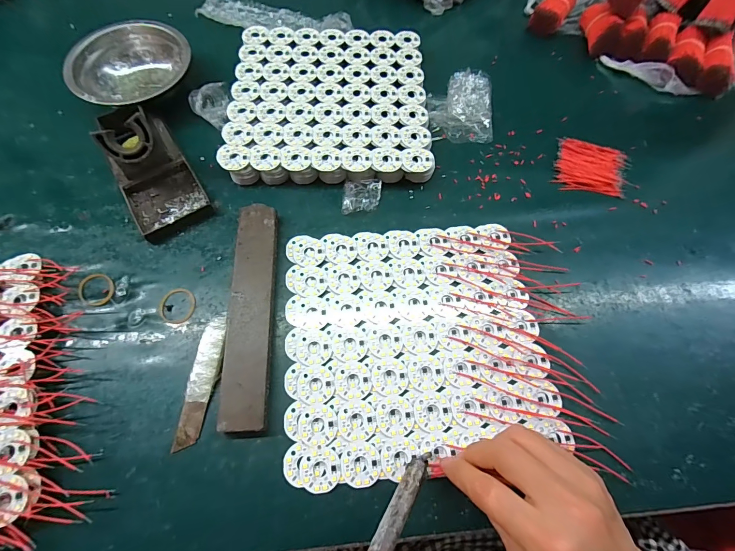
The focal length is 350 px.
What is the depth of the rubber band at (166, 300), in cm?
31.8
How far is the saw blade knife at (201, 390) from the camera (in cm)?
28.9
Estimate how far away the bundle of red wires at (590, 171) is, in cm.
38.9
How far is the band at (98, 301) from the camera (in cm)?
32.2
